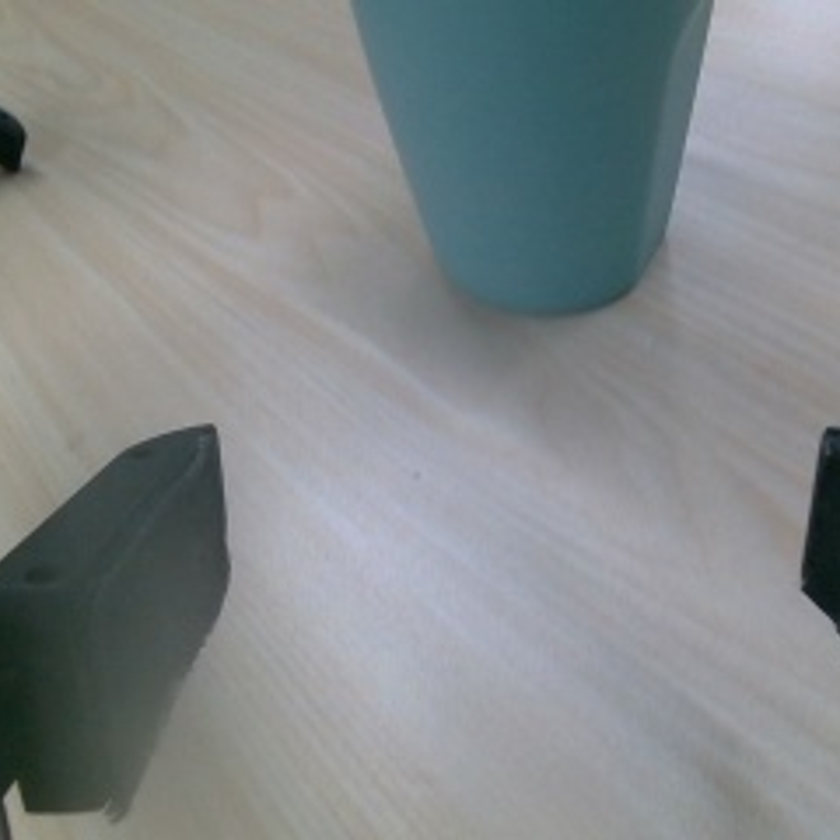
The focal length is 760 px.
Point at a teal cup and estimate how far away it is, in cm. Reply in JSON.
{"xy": [537, 89], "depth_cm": 15.7}
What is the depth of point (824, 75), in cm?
27.3
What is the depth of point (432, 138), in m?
0.179
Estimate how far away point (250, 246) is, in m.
0.261
